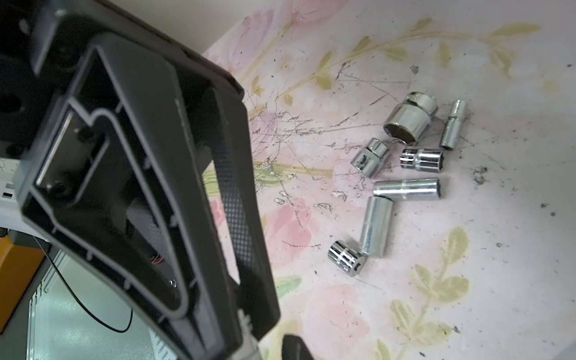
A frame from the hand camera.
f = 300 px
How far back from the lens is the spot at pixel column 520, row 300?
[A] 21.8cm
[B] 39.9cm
A
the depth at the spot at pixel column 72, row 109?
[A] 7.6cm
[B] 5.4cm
A
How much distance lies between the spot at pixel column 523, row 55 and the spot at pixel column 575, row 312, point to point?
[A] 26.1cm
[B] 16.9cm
B
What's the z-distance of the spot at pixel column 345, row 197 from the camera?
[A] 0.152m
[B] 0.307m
B
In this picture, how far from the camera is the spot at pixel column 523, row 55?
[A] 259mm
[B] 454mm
A
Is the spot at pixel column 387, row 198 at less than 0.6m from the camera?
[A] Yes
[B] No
A
